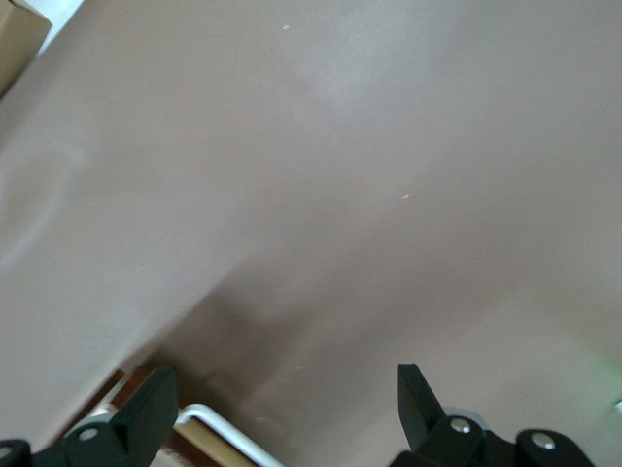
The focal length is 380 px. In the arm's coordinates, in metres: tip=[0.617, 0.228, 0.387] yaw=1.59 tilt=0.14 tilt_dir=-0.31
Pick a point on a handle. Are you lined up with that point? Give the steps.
Handle: pixel (228, 435)
Where the gripper would land: (314, 210)
Gap right in the picture: about -0.104 m
Gap up in the picture: about -0.248 m
Picture right, in the arm's axes = (cos(yaw), sin(yaw)) = (cos(1.59), sin(1.59)) = (-0.019, 1.000)
Picture up, in the arm's axes = (-sin(yaw), cos(yaw)) = (-1.000, -0.019)
Move = gap right * picture right + gap up * picture up = -0.104 * (-0.019, 1.000) + (-0.248) * (-1.000, -0.019) = (0.250, -0.099) m
Target = tip + move = (0.617, 0.228) + (0.250, -0.099) = (0.867, 0.129) m
Distance to move = sqrt(0.250^2 + (-0.099)^2) = 0.269 m
Lined up (within 0.02 m)? 0.269 >= 0.02, so no
